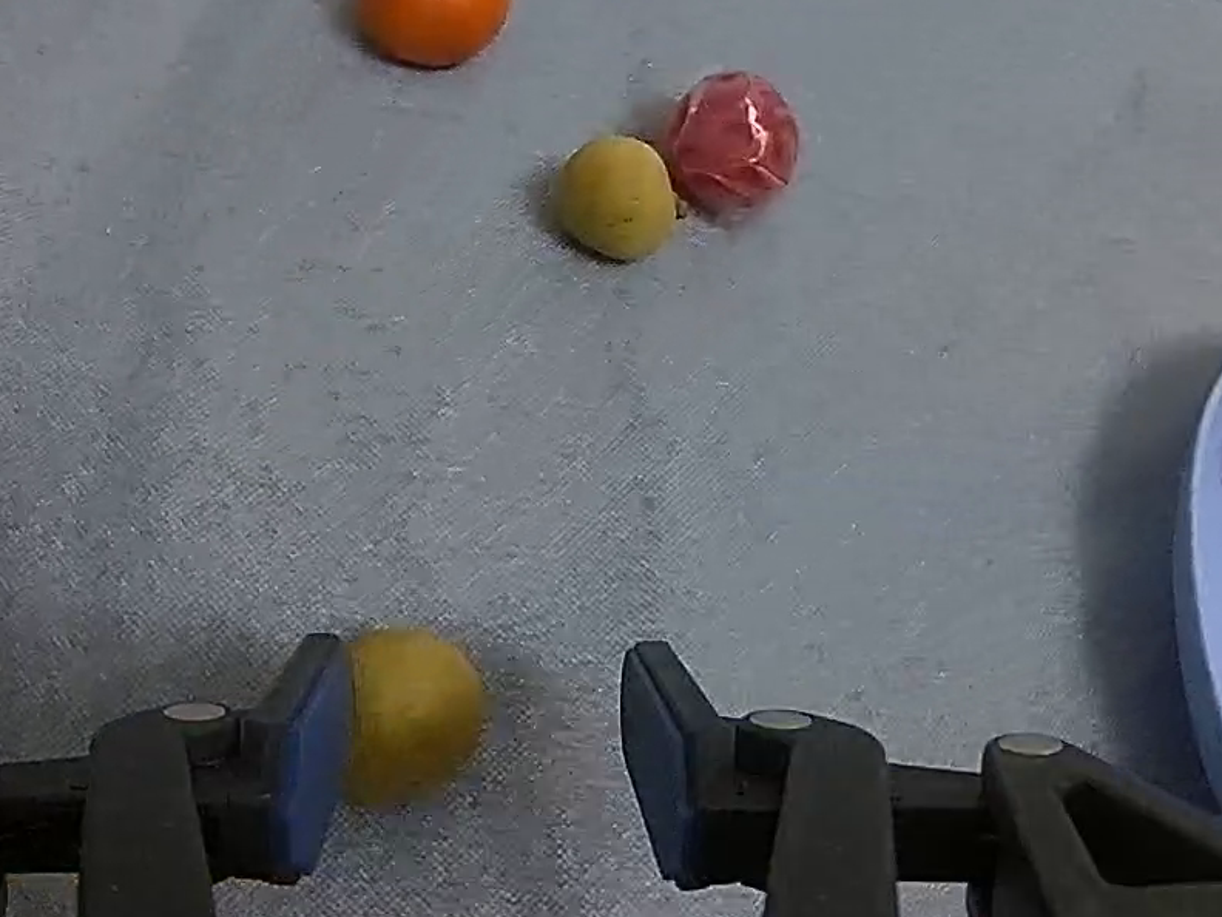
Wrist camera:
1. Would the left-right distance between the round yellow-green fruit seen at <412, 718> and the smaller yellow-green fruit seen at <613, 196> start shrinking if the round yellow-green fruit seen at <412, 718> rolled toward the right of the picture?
yes
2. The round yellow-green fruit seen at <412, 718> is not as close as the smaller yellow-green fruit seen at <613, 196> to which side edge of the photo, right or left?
right
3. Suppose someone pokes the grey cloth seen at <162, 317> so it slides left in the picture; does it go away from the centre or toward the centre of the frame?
away from the centre
